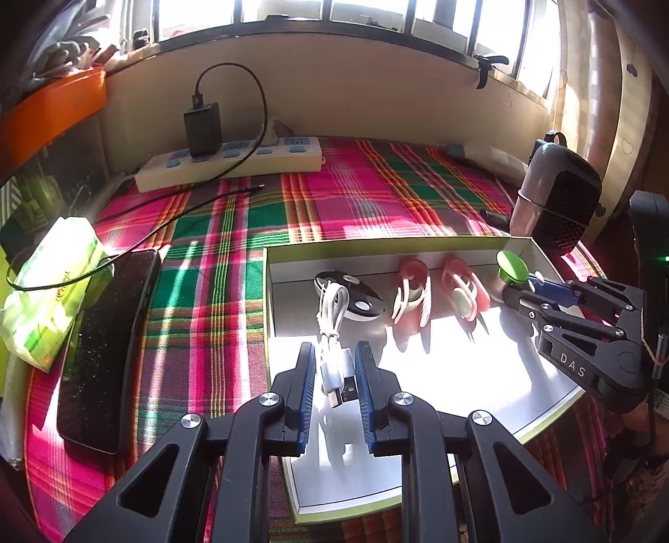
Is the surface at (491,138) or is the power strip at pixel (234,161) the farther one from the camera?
The surface at (491,138), I'd say.
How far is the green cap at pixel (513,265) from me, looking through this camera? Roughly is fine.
17 cm.
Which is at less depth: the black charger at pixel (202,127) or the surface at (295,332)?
Looks like the surface at (295,332).
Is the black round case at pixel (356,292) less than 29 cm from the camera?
Yes.
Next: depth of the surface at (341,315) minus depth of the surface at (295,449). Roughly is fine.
7 cm more distance.
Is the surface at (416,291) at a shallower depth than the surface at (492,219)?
Yes.
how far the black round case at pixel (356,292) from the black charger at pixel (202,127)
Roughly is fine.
It comes to 28 cm.
